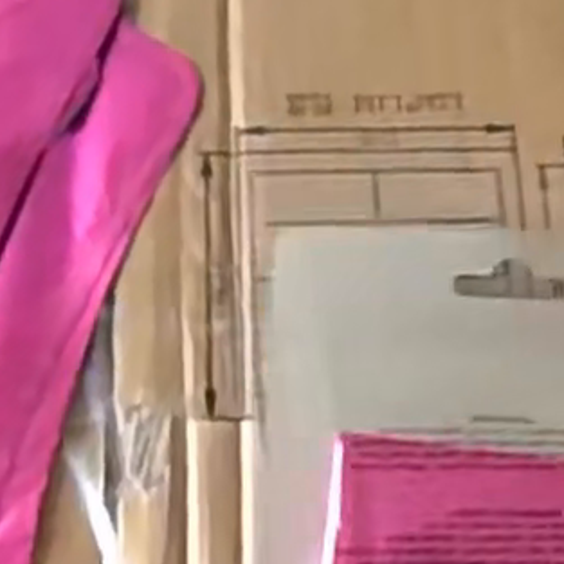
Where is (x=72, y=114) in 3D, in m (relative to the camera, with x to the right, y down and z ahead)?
(-0.054, -0.043, 0.332)

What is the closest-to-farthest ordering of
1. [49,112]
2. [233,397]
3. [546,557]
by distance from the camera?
1. [546,557]
2. [233,397]
3. [49,112]

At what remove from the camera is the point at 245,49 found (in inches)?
13.59

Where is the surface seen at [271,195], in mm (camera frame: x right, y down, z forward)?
(-3, -22, 327)

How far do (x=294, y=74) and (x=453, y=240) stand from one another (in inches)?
2.52

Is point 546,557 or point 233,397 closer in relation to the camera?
point 546,557

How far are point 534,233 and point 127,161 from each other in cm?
10.7

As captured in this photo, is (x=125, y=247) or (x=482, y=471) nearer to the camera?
(x=482, y=471)

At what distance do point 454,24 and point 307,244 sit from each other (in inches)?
3.09

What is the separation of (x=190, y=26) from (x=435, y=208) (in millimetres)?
85

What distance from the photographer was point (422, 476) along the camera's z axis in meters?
0.278

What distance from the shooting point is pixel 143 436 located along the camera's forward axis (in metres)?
0.298

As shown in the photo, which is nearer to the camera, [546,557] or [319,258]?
[546,557]

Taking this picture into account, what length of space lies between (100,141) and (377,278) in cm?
8.1

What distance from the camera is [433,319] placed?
1.005 feet

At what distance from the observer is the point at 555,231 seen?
321 mm

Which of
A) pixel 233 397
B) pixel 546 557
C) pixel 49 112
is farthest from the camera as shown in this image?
pixel 49 112

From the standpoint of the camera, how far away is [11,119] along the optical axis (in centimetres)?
33.0

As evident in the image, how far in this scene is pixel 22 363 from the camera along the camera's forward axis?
30.4 cm

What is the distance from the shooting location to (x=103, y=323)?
1.020 feet

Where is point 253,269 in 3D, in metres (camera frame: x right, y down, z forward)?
(-0.007, -0.003, 0.317)

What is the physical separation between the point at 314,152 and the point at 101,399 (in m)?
0.086

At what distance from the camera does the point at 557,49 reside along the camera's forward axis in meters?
0.347
